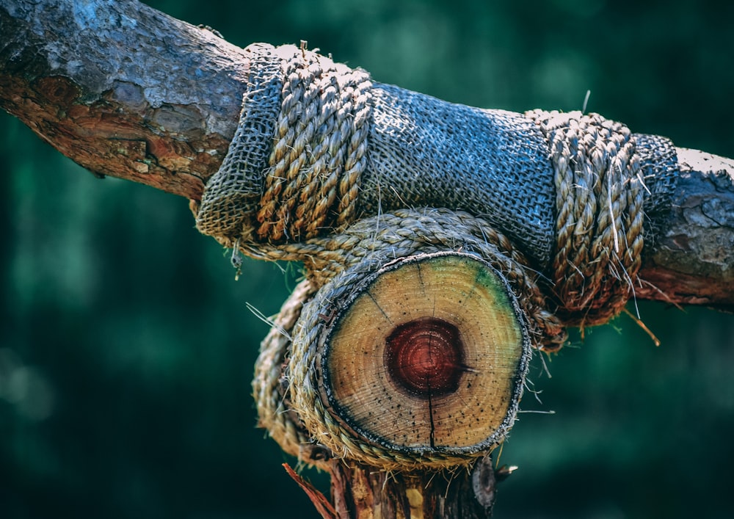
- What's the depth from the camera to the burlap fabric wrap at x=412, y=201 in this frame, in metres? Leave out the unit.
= 0.560
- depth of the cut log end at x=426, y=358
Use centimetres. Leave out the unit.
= 51.2
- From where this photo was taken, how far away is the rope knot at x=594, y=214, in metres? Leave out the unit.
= 0.565
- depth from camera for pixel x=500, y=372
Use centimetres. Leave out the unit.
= 51.6
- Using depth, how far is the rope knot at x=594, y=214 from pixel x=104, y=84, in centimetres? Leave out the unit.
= 26.6
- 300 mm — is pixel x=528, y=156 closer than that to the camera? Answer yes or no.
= no
